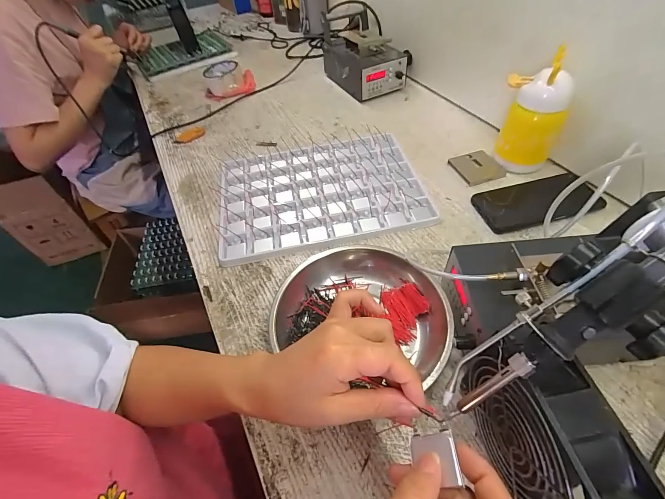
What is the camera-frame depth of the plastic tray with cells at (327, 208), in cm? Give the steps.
Edge pixels: (217, 251), (434, 206)
Real size across the view ≈ 35.2 cm
Size in the image = sqrt((434 - 217)^2 + (251 - 206)^2) = 222 px
Focal length ≈ 320 px
Distance from the camera = focal length * real size / size in the image = 320 * 35.2 / 222 = 50.7 cm
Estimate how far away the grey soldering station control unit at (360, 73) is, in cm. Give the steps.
Edge pixels: (324, 68), (407, 68)
Real size across the view ≈ 18.9 cm
Size in the image = 407 - 324 = 83 px
Distance from the camera = focal length * real size / size in the image = 320 * 18.9 / 83 = 72.9 cm
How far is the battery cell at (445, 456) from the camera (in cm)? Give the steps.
Edge pixels: (442, 429), (442, 488)
Real size across the view ≈ 3.7 cm
Size in the image = 488 - 429 = 59 px
Distance from the camera = focal length * real size / size in the image = 320 * 3.7 / 59 = 20.1 cm
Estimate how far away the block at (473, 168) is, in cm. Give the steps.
Edge pixels: (447, 160), (506, 174)
Real size across the view ≈ 9.8 cm
Size in the image = sqrt((506 - 447)^2 + (174 - 160)^2) = 61 px
Distance from the camera = focal length * real size / size in the image = 320 * 9.8 / 61 = 51.4 cm
